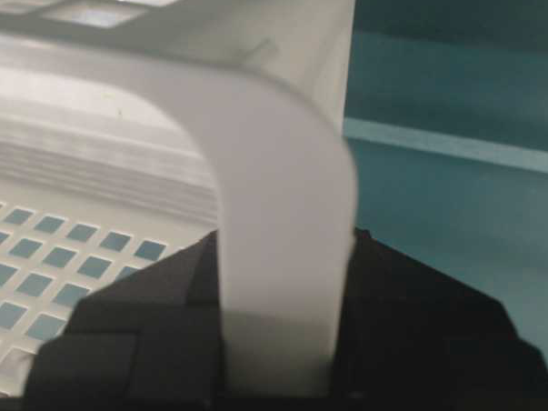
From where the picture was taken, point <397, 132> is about 15 inches away.
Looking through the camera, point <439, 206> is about 15 inches away.
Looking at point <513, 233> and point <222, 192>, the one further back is point <513, 233>.
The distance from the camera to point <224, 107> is 3 inches.
